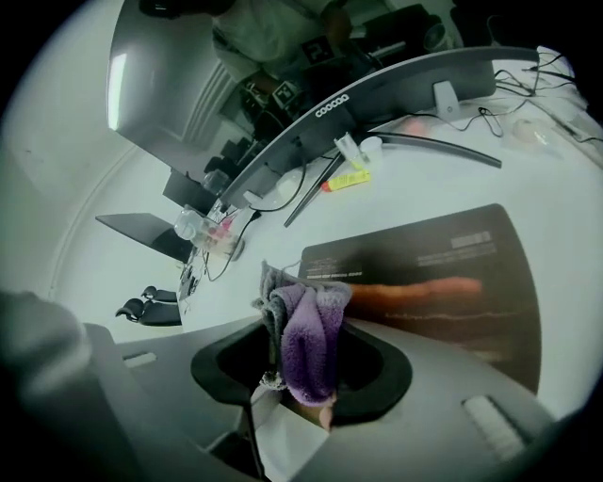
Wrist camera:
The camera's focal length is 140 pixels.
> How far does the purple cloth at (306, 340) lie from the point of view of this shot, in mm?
around 70 mm
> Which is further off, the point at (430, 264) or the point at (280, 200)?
the point at (280, 200)
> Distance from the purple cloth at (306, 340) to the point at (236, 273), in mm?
around 320 mm
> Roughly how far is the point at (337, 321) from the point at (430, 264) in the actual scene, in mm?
around 91 mm
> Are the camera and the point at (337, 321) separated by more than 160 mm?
no
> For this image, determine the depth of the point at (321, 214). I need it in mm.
around 221 mm
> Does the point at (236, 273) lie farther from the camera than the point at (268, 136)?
yes
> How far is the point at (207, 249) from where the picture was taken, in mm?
around 333 mm
